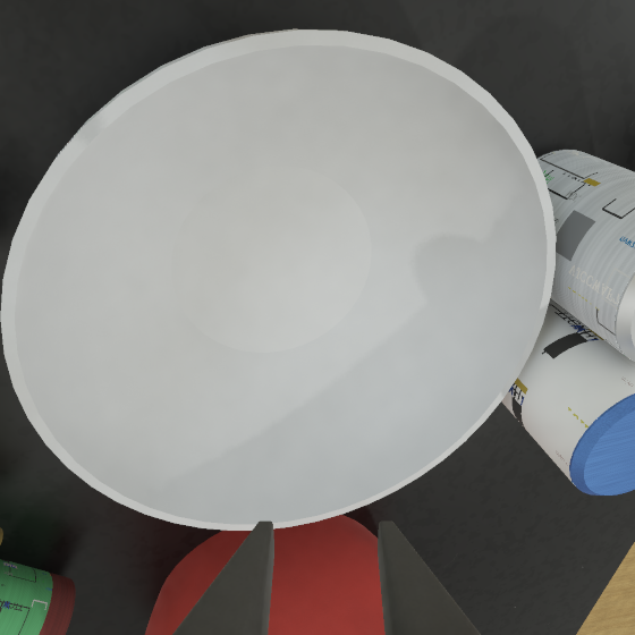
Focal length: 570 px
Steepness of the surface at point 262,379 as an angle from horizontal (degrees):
28
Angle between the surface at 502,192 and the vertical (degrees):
24
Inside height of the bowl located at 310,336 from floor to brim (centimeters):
7
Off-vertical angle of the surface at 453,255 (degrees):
47
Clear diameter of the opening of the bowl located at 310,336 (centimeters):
23
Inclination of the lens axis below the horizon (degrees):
56
